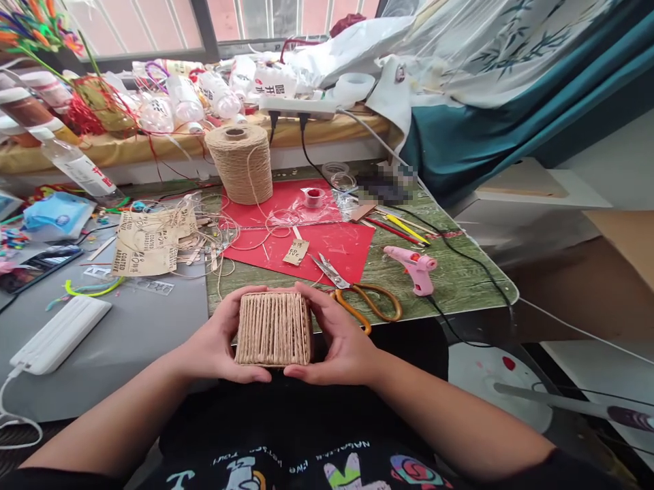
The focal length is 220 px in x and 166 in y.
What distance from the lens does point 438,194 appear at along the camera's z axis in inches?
31.33

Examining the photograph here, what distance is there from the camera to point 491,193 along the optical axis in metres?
0.76

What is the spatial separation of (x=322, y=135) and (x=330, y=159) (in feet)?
0.41

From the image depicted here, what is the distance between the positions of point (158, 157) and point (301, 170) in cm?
37.5

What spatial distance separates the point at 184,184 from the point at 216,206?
0.533 feet

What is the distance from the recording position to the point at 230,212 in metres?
0.50

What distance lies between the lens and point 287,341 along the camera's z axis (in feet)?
0.71

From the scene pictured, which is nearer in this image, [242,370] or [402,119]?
[242,370]

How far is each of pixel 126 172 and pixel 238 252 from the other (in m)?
0.50

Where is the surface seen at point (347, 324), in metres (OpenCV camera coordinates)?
(0.019, 0.114, 0.240)

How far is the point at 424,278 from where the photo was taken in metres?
0.42

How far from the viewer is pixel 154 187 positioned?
0.52m

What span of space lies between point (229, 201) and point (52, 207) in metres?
0.39

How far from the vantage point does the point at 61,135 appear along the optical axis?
1.100ft

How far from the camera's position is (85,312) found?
287mm

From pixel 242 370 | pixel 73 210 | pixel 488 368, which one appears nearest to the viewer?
pixel 242 370

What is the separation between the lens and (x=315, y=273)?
0.44 metres

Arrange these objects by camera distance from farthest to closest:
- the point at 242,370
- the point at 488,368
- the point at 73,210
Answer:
1. the point at 488,368
2. the point at 73,210
3. the point at 242,370

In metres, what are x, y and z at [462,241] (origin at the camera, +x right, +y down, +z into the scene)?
(0.286, -0.010, 0.558)

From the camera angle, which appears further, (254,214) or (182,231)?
(254,214)

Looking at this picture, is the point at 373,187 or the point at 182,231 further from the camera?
the point at 373,187

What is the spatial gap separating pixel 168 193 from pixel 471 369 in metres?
1.42

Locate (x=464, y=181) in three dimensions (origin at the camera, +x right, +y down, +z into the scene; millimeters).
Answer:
(374, -240, 728)
